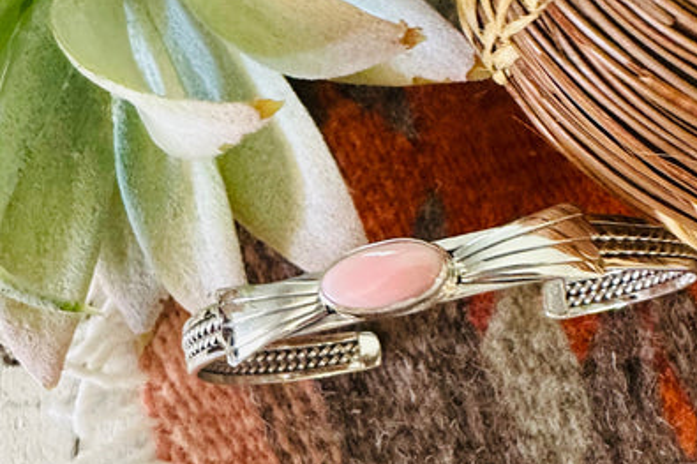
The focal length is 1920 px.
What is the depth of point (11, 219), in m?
0.222
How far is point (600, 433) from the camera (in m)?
0.249
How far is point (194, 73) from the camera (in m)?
0.226
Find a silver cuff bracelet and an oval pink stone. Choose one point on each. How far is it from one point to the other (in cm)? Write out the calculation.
Silver cuff bracelet: pixel (427, 283), depth ≈ 23.0 cm
Oval pink stone: pixel (383, 276), depth ≈ 22.8 cm
Offset in the image plane ≈ 0.5 cm
Depth offset = 23.0 - 22.8 = 0.2 cm
Total distance = √(offset in the image plane² + depth offset²) = √(0.5² + 0.2²) = 0.5 cm
